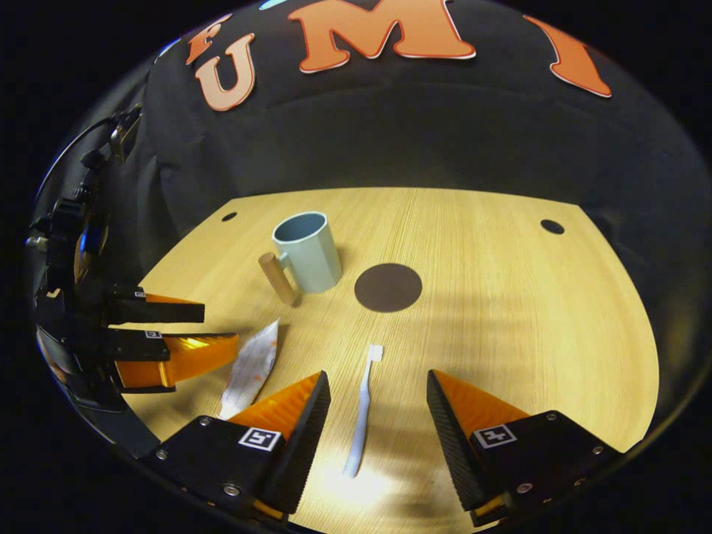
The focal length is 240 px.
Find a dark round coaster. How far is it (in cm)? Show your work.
Position in the image: (388, 287)
Opposite edges: (354, 287), (422, 287)
Size in pixels = 422 - 354 = 68 px
Actual size ≈ 9.2 cm
Distance from the camera = focal length · actual size / size in pixels = 240 · 9.2 / 68 = 32.5 cm
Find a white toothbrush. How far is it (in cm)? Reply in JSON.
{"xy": [363, 408], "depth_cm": 20.0}
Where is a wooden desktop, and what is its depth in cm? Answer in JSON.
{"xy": [535, 325], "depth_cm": 23.7}
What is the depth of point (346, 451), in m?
0.170
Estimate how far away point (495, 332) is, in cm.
24.3
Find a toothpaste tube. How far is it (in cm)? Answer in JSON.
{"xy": [250, 367], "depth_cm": 23.4}
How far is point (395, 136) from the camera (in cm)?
43.5
